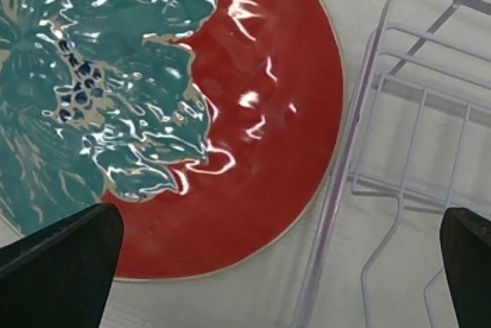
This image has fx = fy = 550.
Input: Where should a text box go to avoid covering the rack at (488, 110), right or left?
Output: Left.
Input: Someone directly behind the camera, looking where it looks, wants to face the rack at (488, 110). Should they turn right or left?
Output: Right.
